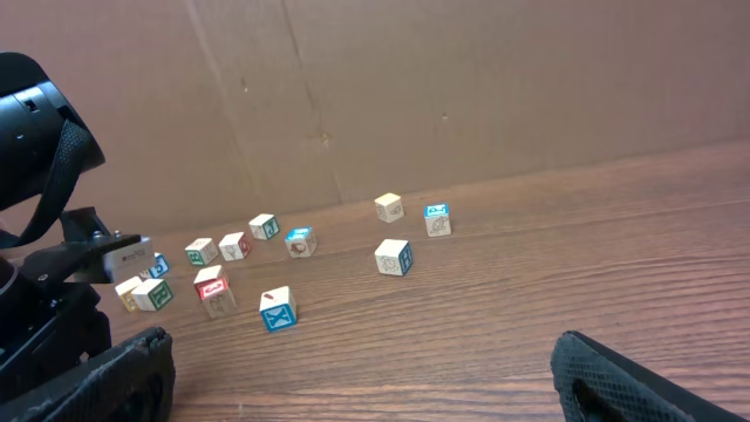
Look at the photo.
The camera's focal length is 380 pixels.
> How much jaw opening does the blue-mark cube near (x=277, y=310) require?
Around 0.037 m.
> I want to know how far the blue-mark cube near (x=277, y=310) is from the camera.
Around 0.390 m.
